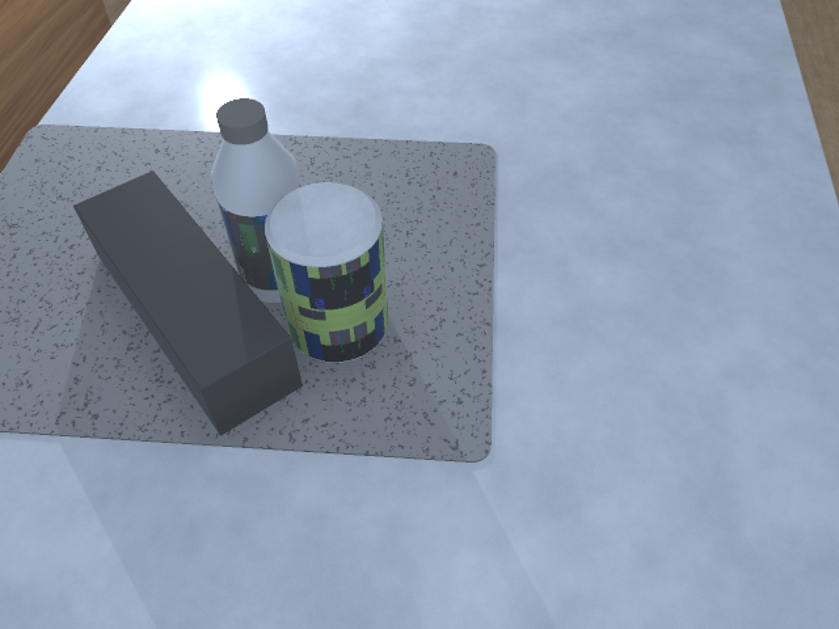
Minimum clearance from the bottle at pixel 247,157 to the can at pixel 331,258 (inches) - 0.2 inches
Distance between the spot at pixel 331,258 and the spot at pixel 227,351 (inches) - 3.6 inches
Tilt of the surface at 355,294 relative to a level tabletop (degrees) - 90 deg
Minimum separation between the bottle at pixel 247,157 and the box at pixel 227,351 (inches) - 0.4 inches
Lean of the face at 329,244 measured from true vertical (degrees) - 90 deg
